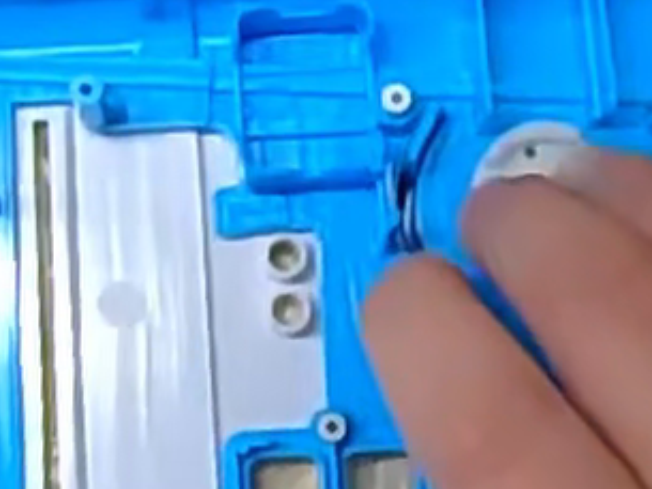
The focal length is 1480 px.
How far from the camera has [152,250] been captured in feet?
0.775

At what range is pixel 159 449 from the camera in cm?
23.2

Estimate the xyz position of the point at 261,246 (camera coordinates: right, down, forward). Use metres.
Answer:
(-0.010, 0.000, 0.236)

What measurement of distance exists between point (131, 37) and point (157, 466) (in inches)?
2.69

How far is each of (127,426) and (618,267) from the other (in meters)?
0.086

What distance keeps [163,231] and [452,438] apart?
7.7 centimetres

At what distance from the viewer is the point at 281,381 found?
23.5 cm

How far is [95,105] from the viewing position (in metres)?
0.235

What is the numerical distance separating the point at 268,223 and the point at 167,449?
39mm

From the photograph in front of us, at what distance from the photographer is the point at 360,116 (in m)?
0.238

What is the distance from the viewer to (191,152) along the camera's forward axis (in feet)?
0.777

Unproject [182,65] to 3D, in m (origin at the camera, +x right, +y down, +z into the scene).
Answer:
(-0.023, -0.029, 0.236)

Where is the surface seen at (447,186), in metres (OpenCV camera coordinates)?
(0.019, -0.009, 0.237)

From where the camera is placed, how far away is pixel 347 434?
0.225 meters

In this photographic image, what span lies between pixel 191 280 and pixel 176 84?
0.104 feet

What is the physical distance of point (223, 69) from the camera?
0.775 feet

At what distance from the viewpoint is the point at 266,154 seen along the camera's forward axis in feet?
0.777
